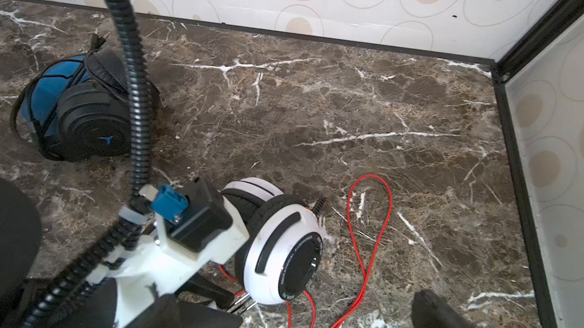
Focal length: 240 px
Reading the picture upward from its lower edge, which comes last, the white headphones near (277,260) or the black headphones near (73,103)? the black headphones
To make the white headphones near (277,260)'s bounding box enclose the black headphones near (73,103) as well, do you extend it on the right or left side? left
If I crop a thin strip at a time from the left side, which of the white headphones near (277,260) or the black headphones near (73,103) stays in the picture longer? the white headphones
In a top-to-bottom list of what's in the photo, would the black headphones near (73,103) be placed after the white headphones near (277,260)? no
